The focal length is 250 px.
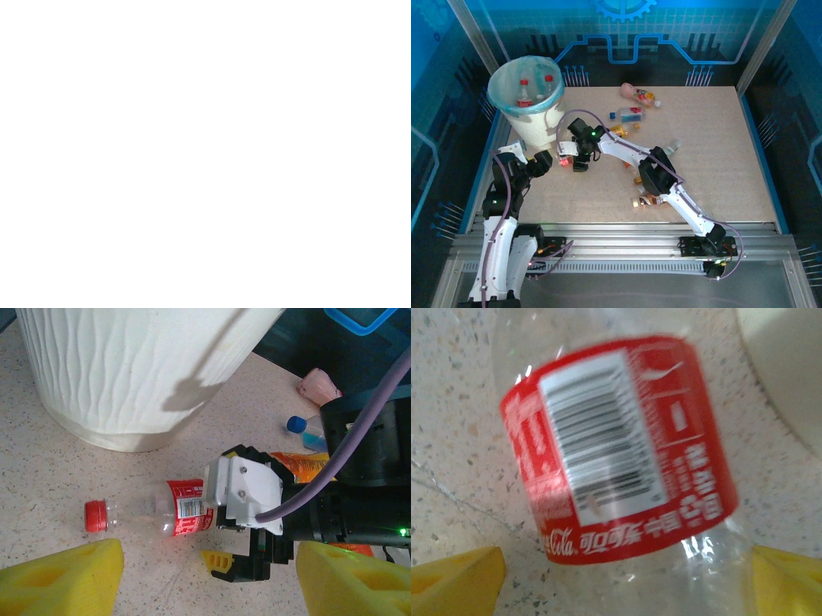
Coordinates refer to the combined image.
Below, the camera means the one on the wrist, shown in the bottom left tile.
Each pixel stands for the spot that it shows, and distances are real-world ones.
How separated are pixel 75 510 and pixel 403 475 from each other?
292 millimetres

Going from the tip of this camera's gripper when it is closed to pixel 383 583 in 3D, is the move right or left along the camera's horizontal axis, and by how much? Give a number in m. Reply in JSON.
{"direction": "right", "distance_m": 0.048}

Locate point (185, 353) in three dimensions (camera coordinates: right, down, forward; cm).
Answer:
(-1.4, -7.9, 18.2)

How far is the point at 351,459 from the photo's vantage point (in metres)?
0.177

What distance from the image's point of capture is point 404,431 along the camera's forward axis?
0.157 meters

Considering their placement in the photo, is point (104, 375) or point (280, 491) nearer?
point (104, 375)

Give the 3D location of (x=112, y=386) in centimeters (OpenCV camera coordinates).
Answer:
(-7.9, -6.4, 21.1)

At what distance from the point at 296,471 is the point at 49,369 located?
1.052 feet

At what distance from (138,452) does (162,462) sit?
0.034 m

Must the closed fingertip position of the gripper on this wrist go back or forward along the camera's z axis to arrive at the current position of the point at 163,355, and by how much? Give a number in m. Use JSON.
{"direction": "forward", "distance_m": 0.087}

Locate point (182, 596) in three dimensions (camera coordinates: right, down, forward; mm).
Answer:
(-26, 148, 273)

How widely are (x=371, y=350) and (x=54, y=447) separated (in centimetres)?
65.5

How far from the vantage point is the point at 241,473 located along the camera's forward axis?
196 mm

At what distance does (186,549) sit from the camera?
0.984 feet

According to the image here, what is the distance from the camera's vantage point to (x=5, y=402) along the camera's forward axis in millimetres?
287

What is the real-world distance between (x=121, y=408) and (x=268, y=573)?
0.709ft

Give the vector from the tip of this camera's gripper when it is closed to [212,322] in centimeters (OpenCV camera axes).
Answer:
(0.4, -12.4, 6.8)

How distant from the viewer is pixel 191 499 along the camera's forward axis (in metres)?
0.264

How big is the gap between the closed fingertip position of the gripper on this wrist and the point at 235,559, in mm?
158

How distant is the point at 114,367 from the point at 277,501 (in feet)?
0.565

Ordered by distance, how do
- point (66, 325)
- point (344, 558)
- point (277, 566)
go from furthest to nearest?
point (277, 566) > point (66, 325) > point (344, 558)

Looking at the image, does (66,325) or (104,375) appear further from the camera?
(104,375)

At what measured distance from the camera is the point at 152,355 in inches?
7.09

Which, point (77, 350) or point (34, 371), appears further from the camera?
point (34, 371)

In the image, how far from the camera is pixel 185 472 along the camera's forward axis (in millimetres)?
350

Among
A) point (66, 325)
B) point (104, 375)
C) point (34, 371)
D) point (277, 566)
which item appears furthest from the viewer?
point (277, 566)

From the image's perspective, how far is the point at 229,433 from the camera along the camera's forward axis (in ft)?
1.395
